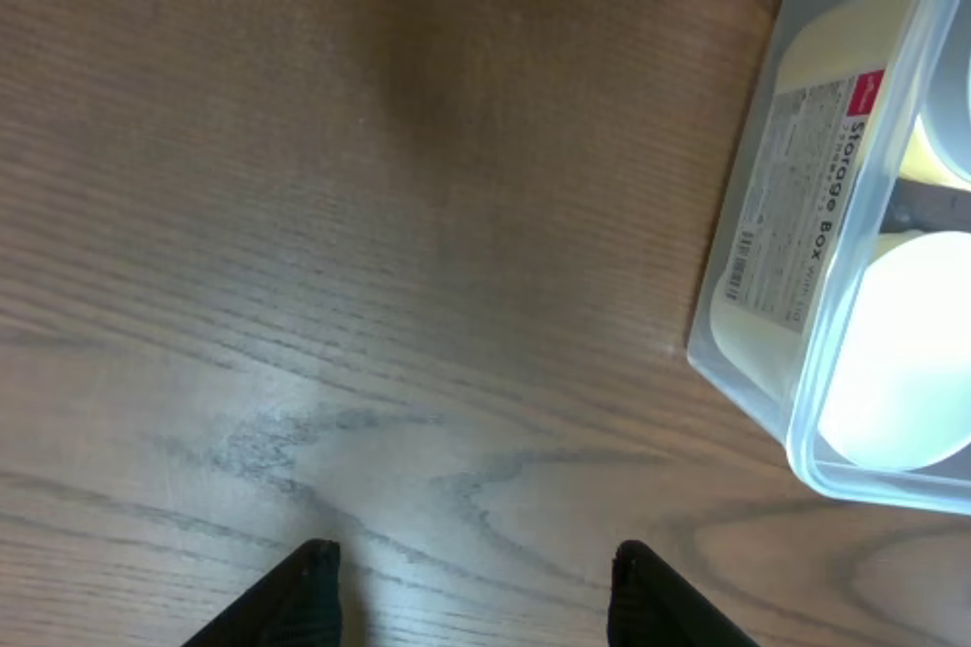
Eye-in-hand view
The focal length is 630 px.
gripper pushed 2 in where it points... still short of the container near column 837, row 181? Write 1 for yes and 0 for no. 1
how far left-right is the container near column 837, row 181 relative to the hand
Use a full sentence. Taken left-right from the claw, the container near column 837, row 181 is located 11.1 cm to the right.
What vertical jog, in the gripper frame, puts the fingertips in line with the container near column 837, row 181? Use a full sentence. The up/down offset of the container near column 837, row 181 from the tool axis, in gripper coordinates, is 3.7 cm up.
